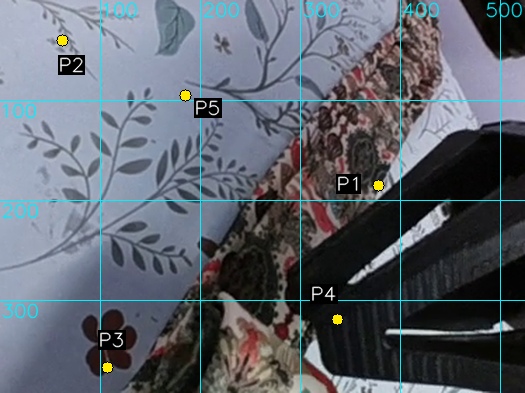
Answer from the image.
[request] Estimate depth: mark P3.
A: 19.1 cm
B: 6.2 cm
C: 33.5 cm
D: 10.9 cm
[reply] D
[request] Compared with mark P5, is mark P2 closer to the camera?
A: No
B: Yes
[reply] B
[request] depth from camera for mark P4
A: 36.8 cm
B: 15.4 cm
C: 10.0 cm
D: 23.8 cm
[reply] C
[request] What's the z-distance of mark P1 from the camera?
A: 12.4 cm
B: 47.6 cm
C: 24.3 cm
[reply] C
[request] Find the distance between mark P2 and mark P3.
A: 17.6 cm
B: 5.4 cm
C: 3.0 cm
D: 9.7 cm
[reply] D
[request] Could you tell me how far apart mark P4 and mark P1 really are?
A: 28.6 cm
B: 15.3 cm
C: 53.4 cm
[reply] B
